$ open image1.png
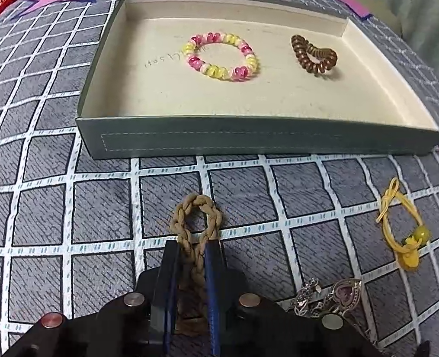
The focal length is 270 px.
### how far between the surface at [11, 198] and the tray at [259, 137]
0.157 m.

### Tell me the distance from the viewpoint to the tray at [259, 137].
0.152 m.

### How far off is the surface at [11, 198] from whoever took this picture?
0.127 m.

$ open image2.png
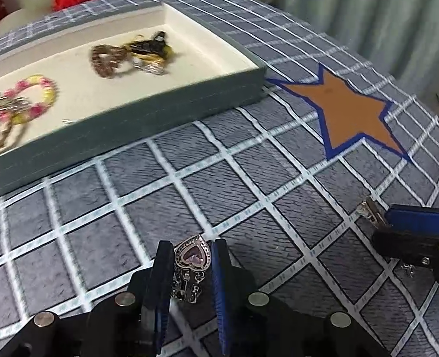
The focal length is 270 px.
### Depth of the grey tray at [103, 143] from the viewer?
0.167 m.

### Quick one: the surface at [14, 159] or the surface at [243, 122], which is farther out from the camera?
The surface at [243, 122].

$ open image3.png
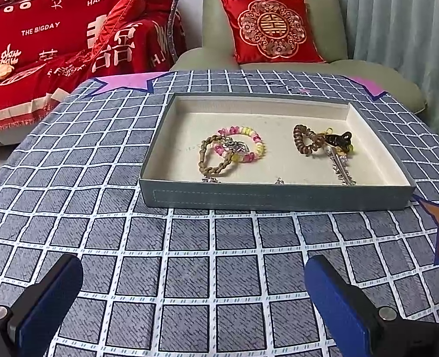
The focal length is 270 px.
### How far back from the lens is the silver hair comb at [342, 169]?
0.298 m.

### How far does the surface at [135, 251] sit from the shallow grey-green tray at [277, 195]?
0.135 m.

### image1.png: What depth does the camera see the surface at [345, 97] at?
0.220 m.

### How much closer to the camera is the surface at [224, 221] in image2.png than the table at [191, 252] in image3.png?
0.066 m.

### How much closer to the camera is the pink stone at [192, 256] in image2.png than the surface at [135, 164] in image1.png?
0.035 m.

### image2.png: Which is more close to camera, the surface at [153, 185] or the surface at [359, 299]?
The surface at [359, 299].

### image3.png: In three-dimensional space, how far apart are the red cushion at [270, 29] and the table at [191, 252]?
1.115 m.

